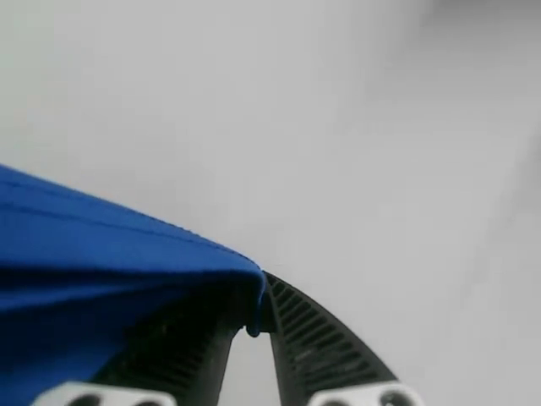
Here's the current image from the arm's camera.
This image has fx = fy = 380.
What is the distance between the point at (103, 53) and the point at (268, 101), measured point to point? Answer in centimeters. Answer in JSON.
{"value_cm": 18}
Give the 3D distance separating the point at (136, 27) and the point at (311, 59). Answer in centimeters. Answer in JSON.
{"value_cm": 21}
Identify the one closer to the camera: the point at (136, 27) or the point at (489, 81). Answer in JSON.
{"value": "point at (136, 27)"}
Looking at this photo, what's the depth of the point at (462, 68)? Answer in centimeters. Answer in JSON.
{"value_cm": 49}
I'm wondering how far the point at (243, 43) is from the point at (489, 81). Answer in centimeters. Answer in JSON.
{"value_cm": 31}
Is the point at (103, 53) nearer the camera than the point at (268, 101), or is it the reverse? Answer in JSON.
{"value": "point at (103, 53)"}
